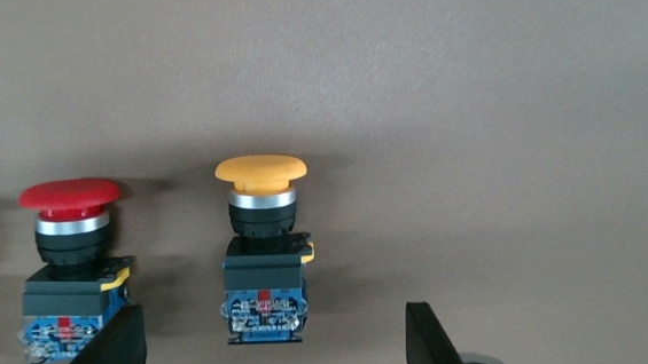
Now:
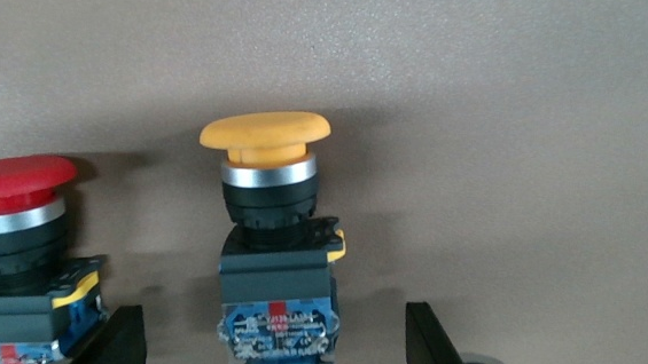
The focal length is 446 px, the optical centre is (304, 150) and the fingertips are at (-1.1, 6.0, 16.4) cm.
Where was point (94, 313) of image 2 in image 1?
[122, 300]
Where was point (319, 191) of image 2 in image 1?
[297, 212]
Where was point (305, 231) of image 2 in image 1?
[286, 241]
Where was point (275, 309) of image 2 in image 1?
[262, 295]
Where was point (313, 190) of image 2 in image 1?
[293, 212]
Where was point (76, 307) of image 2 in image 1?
[113, 292]
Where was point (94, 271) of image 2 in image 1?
[127, 267]
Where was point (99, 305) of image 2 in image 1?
[125, 294]
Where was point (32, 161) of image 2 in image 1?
[88, 184]
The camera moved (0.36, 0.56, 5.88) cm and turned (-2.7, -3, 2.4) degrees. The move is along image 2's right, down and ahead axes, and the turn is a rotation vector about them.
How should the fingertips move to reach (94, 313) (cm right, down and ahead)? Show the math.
Match in image 1: (122, 300)
Lens distortion: small
Corrected for the turn = (122, 300) rotated by (2.7, 3, -2.4) degrees = (157, 281)
Parallax in x = 157 - 94 = 63 px
Pixels from centre = 157 - 304 = -147 px
Depth = (focal length * move right - pixels from centre * move ahead) / parallax = (446 * 0.36 - (-147) * 5.88) / 63 = (160.56 - (-864.36)) / 63 = 1024.92 / 63 = 16.3 cm
Right of the camera = (x - centre x) * depth / focal length = (94 - 304) * 16.3 / 446 = -7.7 cm
Down from the camera = (y - centre y) * depth / focal length = (313 - 150) * 16.3 / 446 = 6.0 cm
Offset = (right, down, depth) - fingertips = (-7.7, 6.0, 16.3) - (-1.1, 6.0, 16.4) = (-6.6, 0.0, -0.1) cm
Between the fingers? no
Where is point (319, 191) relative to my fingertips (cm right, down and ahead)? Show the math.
Match in image 1: (297, 212)
Lens distortion: small
Corrected for the turn = (297, 212) rotated by (2.7, 3, -2.4) degrees = (322, 190)
Parallax in x = 322 - 319 = 3 px, too small to triangulate
Estimated depth ~ 15.9 cm
Right of the camera = (x - centre x) * depth / focal length = (319 - 304) * 15.9 / 446 = 0.5 cm
Down from the camera = (y - centre y) * depth / focal length = (191 - 150) * 15.9 / 446 = 1.5 cm
Offset = (right, down, depth) - fingertips = (0.5, 1.5, 15.9) - (-1.1, 6.0, 16.4) = (1.6, -4.5, -0.5) cm
Between the fingers? no
